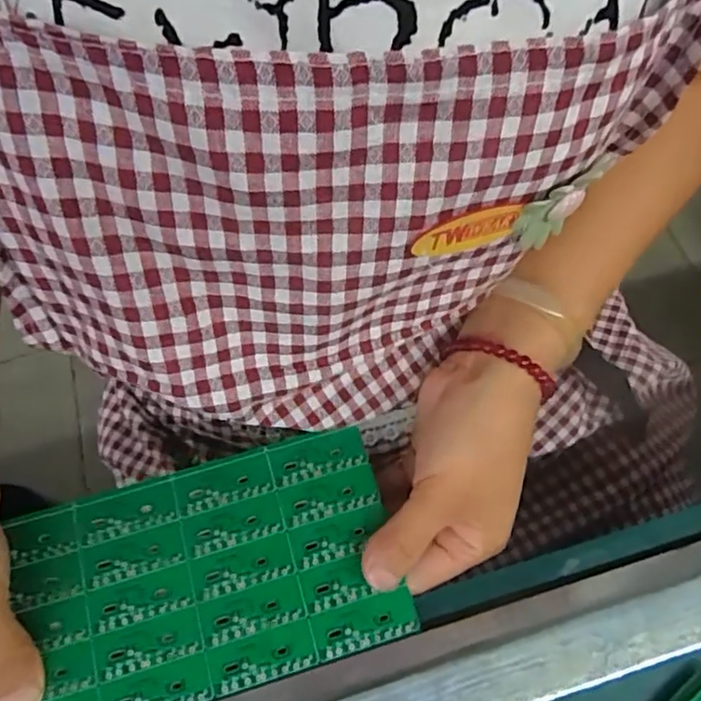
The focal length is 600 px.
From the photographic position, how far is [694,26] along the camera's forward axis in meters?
0.20

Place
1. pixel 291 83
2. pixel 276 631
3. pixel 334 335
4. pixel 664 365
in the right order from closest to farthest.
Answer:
1. pixel 291 83
2. pixel 334 335
3. pixel 276 631
4. pixel 664 365

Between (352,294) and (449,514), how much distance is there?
111mm

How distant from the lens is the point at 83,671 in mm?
262

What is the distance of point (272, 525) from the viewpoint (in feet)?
0.94

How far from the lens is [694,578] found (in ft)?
0.86

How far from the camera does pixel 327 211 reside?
0.19m

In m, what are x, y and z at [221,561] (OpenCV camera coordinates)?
(-0.061, 0.100, 0.280)

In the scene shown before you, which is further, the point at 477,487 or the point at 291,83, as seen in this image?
the point at 477,487

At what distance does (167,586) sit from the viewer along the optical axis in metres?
0.28

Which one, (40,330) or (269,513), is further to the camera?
(269,513)

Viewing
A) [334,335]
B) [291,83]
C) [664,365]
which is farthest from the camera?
[664,365]

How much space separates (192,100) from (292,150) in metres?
0.03

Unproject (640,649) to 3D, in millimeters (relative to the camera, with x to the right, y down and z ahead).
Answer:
(126, 130, 253)

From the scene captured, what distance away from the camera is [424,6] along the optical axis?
167 mm

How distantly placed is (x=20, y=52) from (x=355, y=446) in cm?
20.8

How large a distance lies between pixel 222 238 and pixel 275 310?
0.04 m

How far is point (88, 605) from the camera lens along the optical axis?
0.892ft

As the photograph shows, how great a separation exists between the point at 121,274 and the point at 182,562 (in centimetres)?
14.6

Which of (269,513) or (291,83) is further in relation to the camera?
(269,513)

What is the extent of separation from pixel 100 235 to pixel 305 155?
0.07 m

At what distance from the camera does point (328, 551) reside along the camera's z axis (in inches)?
11.08

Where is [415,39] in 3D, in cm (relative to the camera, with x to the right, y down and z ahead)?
(1.8, -8.7, 17.1)
